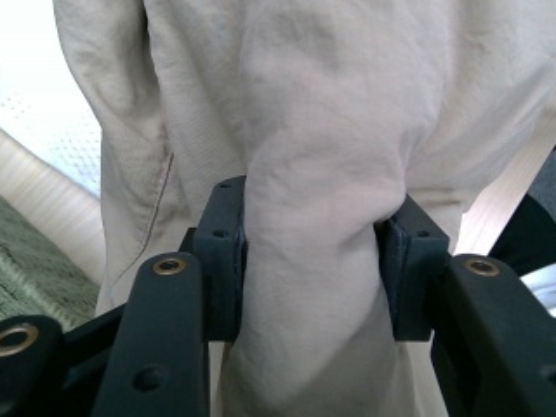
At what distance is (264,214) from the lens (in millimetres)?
84

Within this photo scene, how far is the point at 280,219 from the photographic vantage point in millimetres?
82

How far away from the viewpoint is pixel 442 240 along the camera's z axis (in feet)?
0.259

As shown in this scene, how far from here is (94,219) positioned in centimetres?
28.8

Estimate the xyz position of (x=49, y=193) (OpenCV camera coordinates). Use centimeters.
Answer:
(-17.7, -1.1, 29.1)

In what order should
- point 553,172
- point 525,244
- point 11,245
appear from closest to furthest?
point 11,245, point 525,244, point 553,172

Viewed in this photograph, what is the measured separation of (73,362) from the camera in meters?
0.065

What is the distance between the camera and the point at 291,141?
83mm

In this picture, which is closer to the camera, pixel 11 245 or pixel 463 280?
pixel 463 280

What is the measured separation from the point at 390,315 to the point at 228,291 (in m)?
0.037

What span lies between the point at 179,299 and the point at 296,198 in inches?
1.28

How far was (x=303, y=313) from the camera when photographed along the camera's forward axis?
0.080 meters

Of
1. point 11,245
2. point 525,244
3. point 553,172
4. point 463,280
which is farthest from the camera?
point 553,172

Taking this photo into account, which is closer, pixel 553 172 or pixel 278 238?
pixel 278 238

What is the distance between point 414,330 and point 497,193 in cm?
29.6

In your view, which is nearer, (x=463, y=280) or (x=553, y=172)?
(x=463, y=280)

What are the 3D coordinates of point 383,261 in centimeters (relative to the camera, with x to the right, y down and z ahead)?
(2.5, 1.3, 9.0)

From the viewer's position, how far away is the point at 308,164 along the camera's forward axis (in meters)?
0.083

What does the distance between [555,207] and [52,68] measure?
1209mm

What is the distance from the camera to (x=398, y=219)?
87 mm

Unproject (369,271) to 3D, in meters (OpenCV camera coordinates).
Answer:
(0.020, 0.014, 0.084)

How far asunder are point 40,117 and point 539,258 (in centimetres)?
47.9

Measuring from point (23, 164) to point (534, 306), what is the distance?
13.41 inches
